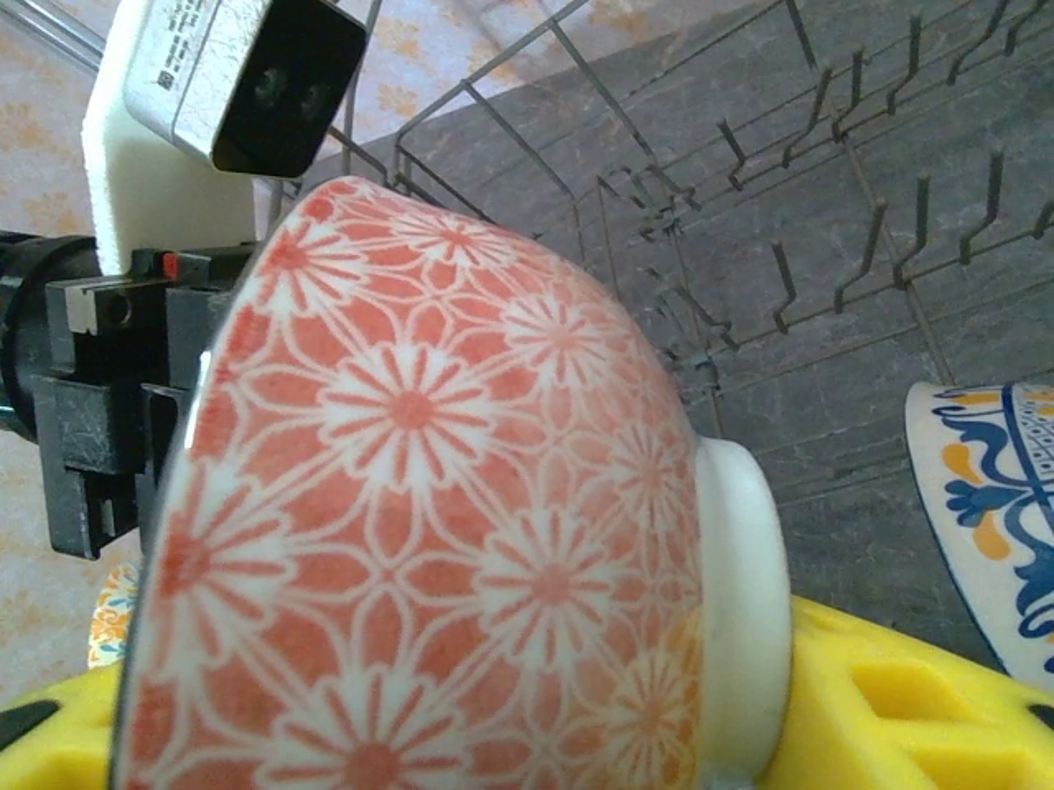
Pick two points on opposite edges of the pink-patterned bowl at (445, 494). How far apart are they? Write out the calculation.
True size ≈ 5.3 cm
Opposite edges: (167, 483), (694, 483)
Size in the image = 694 - 167 = 527 px
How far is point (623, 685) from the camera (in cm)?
6.2
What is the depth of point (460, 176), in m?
0.64
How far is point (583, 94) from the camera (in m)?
0.57
